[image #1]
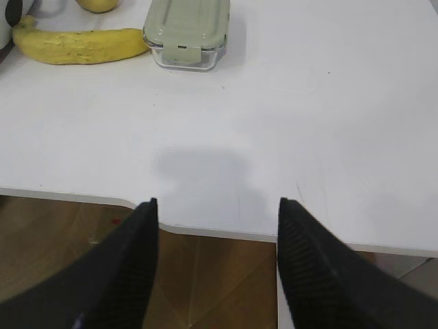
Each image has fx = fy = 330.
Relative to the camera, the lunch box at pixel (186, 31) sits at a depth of 41.6 cm.
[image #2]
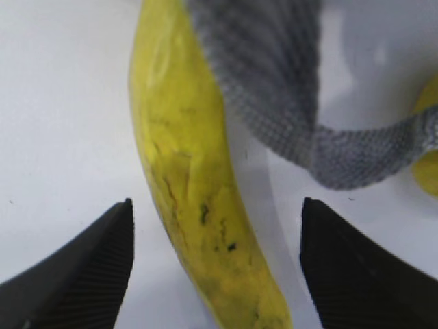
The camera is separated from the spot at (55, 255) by 8.2 cm.
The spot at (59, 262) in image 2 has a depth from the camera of 7.9 cm.
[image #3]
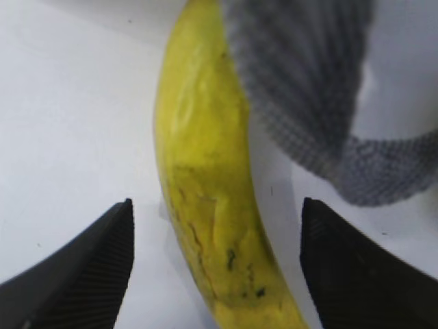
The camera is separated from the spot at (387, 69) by 15.6 cm.
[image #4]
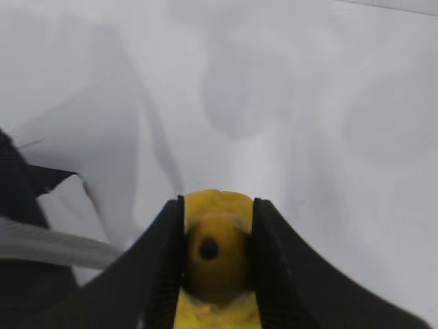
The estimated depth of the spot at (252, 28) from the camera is 36.3 cm.
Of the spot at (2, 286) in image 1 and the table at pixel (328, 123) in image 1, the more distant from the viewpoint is the spot at (2, 286) in image 1.
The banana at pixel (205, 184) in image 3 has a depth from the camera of 11.5 cm.
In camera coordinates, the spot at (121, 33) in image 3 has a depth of 14.2 cm.
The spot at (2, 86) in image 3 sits 13.9 cm from the camera.
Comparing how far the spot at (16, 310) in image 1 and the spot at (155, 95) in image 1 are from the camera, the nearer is the spot at (16, 310) in image 1.
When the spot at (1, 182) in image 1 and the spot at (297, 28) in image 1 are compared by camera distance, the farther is the spot at (297, 28) in image 1.
